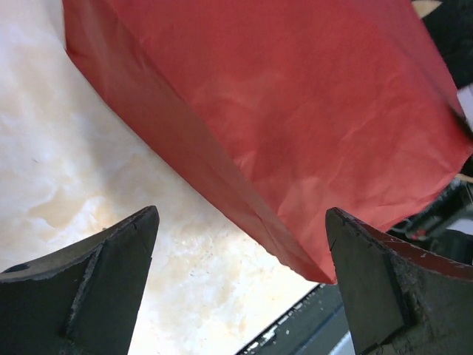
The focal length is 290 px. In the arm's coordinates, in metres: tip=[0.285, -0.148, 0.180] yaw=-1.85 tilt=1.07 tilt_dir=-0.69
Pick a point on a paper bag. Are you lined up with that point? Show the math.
Paper bag: pixel (294, 110)
Going straight down, the gripper lands at: (144, 205)
Gap right in the image ≈ 0.045 m
Gap up in the image ≈ 0.065 m
Image right, in the arm's axes = (cos(yaw), sin(yaw)) = (cos(-1.85), sin(-1.85)) = (-0.276, -0.961)
Image up, in the arm's axes = (-sin(yaw), cos(yaw)) = (0.961, -0.276)
Move = gap right × image right + gap up × image up = 0.045 × (-0.276, -0.961) + 0.065 × (0.961, -0.276) = (0.050, -0.061) m
Goal = tip + move = (0.285, -0.148) + (0.050, -0.061) = (0.335, -0.209) m
Distance to move = √(0.050² + (-0.061)²) = 0.079 m
Lined up (within 0.02 m)? 0.079 ≥ 0.02, so no
